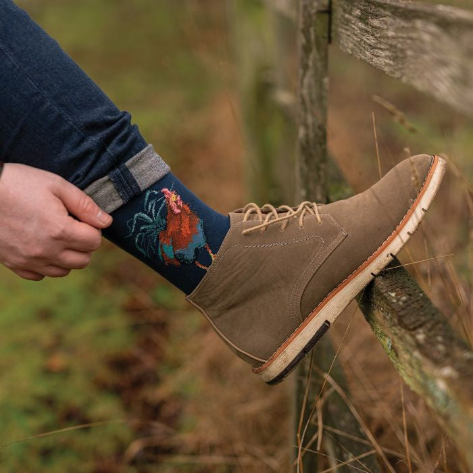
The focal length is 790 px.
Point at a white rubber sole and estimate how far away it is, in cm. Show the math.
Location: (350, 286)
Opposite edges: (267, 381), (445, 164)
Size in the image = √((445 − 267)² + (381 − 164)²) = 281 px
Actual size ≈ 28.6 cm
Distance = focal length × actual size ÷ size in the image = 790 × 28.6 ÷ 281 = 80.4 cm
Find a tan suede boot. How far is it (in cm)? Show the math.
Location: (309, 264)
Opposite edges: (217, 333), (444, 163)
Size in the image = √((444 − 217)² + (333 − 163)²) = 284 px
Actual size ≈ 29.4 cm
Distance = focal length × actual size ÷ size in the image = 790 × 29.4 ÷ 284 = 81.8 cm
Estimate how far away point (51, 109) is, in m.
0.755
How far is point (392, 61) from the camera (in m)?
0.706
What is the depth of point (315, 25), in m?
0.892
